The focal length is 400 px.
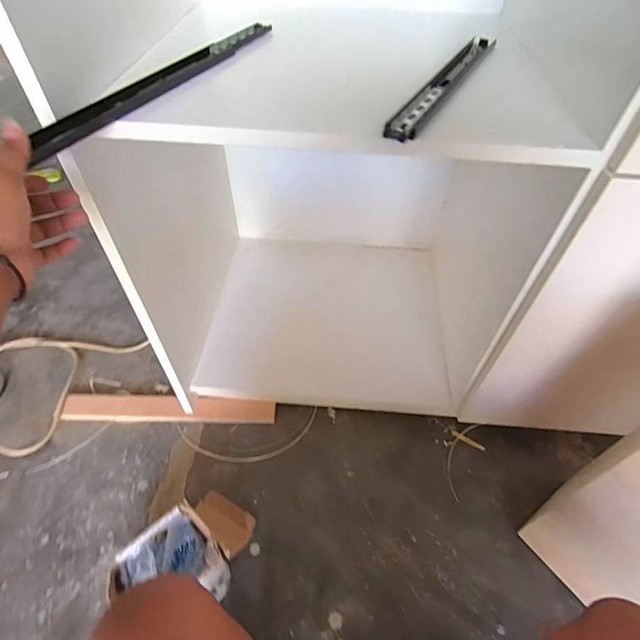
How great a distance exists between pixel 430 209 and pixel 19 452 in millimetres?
1071

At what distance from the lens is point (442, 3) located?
2.787ft

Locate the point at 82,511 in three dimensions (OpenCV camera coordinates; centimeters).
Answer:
(-44.7, 36.1, 75.5)

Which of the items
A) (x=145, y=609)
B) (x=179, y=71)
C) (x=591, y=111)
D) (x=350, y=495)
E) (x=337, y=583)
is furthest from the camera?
(x=350, y=495)

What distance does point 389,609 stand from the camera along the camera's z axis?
66.6 cm

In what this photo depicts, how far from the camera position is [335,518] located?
75.9 centimetres

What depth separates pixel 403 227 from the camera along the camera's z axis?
3.568 feet

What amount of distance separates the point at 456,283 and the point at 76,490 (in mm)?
960

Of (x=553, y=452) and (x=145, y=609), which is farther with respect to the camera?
(x=553, y=452)

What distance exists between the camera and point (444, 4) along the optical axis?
847mm

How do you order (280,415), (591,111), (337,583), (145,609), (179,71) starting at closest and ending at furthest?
(145,609) → (591,111) → (179,71) → (337,583) → (280,415)

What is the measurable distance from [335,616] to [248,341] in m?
0.555

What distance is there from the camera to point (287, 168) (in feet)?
3.279

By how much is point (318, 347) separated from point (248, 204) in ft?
1.437

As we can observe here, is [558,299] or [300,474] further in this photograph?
[300,474]

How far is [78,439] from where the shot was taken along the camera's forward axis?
0.837m

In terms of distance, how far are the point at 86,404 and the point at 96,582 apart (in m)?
0.350

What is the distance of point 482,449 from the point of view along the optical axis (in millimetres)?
843

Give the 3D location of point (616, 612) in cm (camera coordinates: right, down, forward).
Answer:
(34.1, 33.5, 46.0)

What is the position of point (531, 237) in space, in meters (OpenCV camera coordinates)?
(0.431, -0.168, 0.817)

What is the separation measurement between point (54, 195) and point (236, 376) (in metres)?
0.582

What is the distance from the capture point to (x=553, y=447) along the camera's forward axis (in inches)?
33.59
